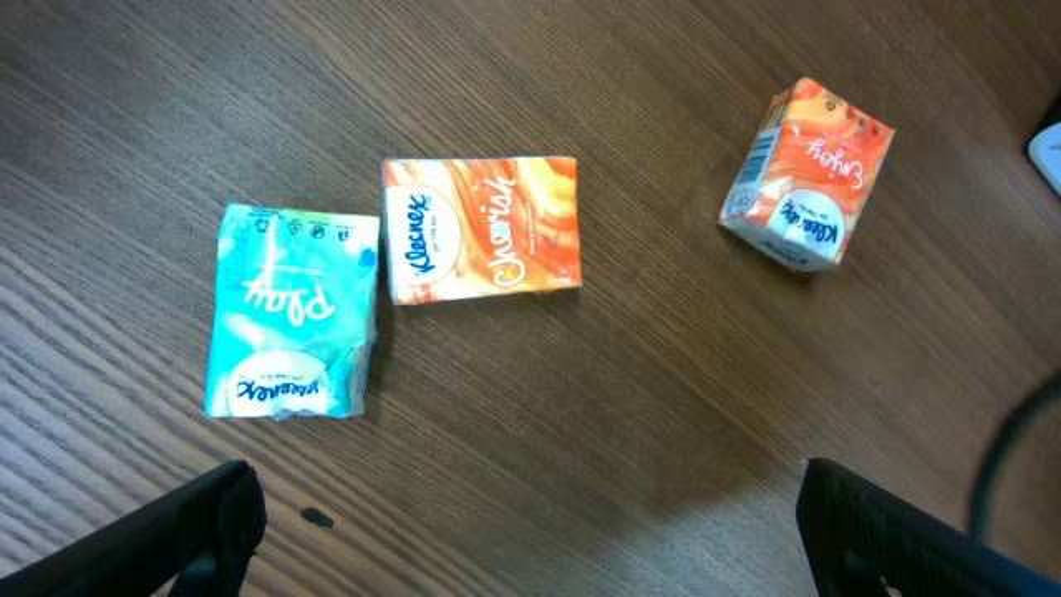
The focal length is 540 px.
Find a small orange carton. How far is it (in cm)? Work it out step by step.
Pixel: (819, 146)
Opposite edges: (771, 256), (843, 101)
Apparent size = √((843 - 771)² + (256 - 101)²) = 171 px
Physical size ≈ 7.5 cm
Distance from the camera = focal length × physical size / apparent size = 540 × 7.5 / 171 = 23.7 cm
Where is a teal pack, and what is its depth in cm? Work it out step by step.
Pixel: (295, 256)
Opposite edges: (286, 416), (303, 211)
Apparent size = √((303 - 286)² + (416 - 211)²) = 206 px
Physical size ≈ 6.7 cm
Distance from the camera = focal length × physical size / apparent size = 540 × 6.7 / 206 = 17.6 cm
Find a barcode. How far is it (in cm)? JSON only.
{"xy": [765, 143], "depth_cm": 24.5}
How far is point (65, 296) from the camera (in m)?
0.187
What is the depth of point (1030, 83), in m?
0.313
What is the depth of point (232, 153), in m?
0.201
